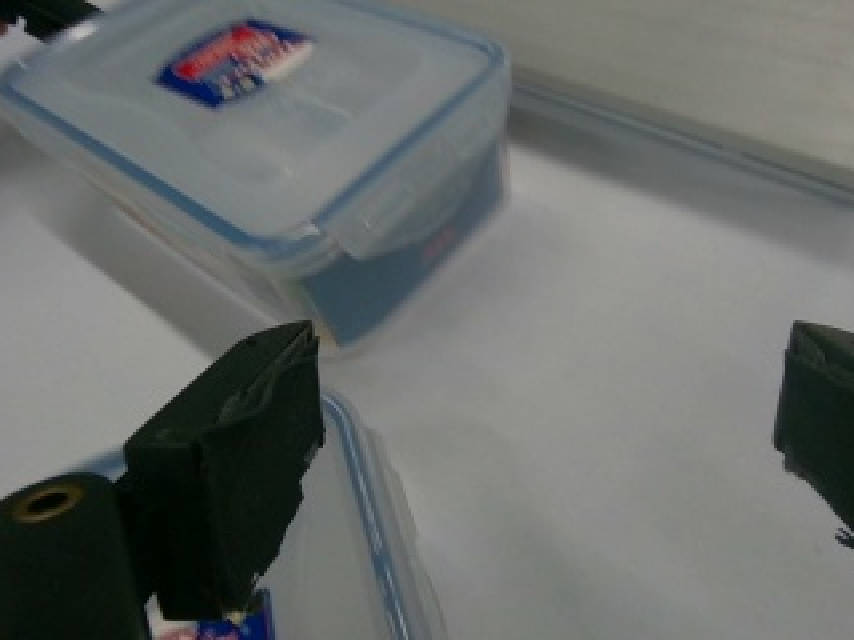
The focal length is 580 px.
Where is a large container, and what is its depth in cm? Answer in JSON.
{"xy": [268, 121], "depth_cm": 19.7}
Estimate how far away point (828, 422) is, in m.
0.081
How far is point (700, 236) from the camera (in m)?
0.238
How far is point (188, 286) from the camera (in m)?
0.252
